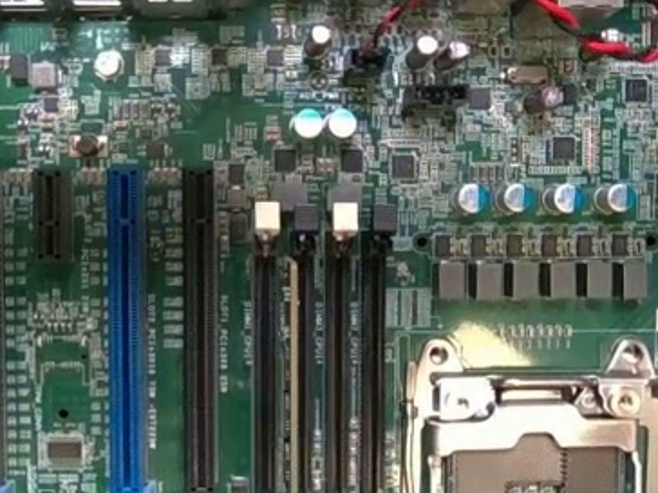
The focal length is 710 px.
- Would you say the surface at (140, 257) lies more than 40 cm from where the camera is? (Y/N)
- N
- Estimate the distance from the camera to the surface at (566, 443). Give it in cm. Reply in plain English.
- The range from the camera to the surface at (566, 443) is 21.1 cm.
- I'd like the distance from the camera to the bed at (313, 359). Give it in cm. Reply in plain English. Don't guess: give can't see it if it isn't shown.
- can't see it
